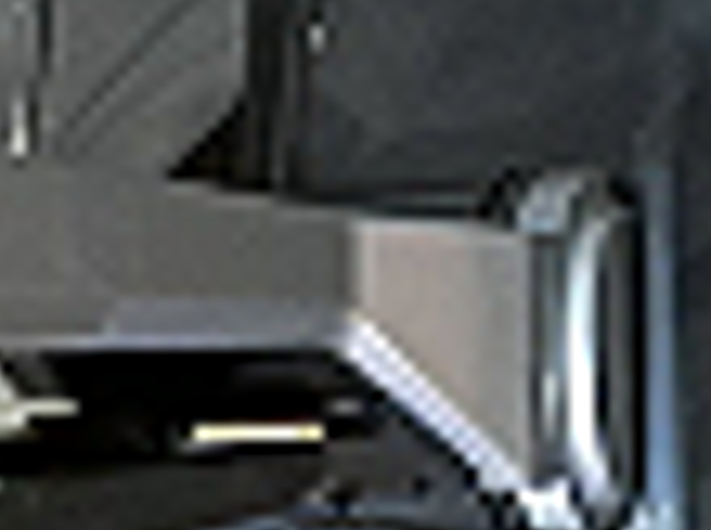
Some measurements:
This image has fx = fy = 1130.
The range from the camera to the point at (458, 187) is 18.9 inches.
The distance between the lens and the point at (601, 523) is 13.9 inches.
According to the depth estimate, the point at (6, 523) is 7.8 inches from the camera.
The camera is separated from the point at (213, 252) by 8.8 inches.
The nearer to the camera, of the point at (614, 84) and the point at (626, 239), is the point at (626, 239).
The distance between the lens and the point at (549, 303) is 13.0 inches.
